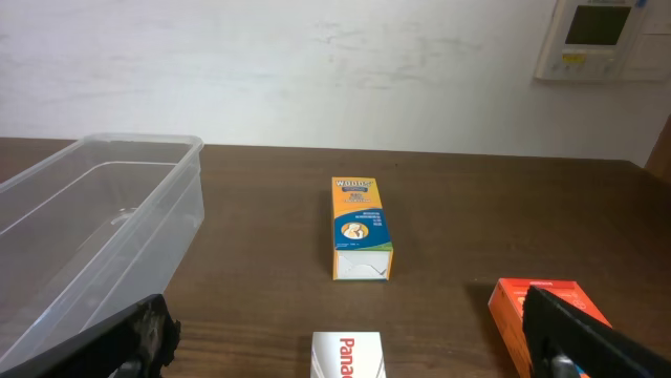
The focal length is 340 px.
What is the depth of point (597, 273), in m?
0.360
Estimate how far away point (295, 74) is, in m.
0.567
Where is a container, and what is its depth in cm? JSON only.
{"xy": [101, 208], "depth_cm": 39.9}
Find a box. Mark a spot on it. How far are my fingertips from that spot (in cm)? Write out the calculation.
Where the fingertips would meet: at (331, 312), depth ≈ 9.5 cm
Box: at (362, 239), depth ≈ 33.4 cm
Forward = object depth - fingertip depth = 33.4 - 9.5 = 23.9 cm
Right of the fingertips ≈ 2.9 cm
Down from the fingertips ≈ 1.6 cm
Straight-line distance = sqrt(forward^2 + right^2 + down^2) = sqrt(23.9^2 + 2.9^2 + 1.6^2) = 24.1 cm
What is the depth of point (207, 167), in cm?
54.4
